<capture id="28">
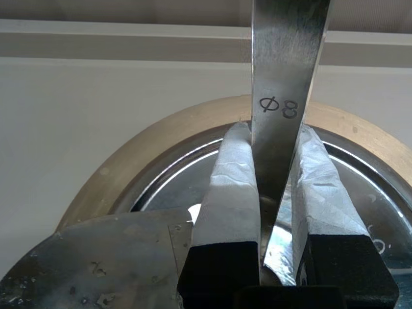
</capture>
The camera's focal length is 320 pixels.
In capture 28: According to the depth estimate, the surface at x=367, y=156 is 24.1 cm from the camera.
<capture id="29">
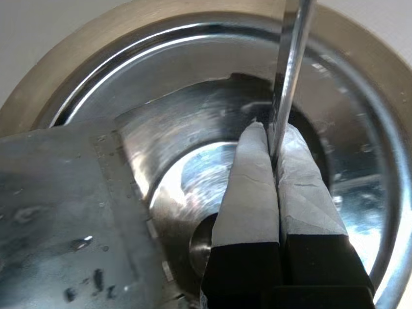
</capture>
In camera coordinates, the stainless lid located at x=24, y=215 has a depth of 17.5 cm.
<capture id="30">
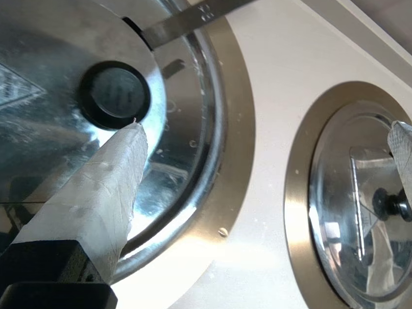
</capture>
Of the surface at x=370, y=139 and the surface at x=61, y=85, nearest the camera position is the surface at x=61, y=85.
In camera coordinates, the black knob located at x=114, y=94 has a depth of 22.0 cm.
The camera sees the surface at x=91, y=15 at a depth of 22.6 cm.
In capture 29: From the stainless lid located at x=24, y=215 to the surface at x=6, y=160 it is 3.3 cm.
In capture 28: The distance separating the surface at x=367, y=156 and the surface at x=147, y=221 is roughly 17.3 cm.
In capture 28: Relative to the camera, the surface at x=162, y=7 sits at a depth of 28.0 cm.
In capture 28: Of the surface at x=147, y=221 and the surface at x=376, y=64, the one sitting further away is the surface at x=376, y=64.
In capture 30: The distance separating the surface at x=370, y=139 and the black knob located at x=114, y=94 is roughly 30.6 cm.
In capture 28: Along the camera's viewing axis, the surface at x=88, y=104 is 28.1 cm out.
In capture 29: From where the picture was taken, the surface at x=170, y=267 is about 18.5 cm away.
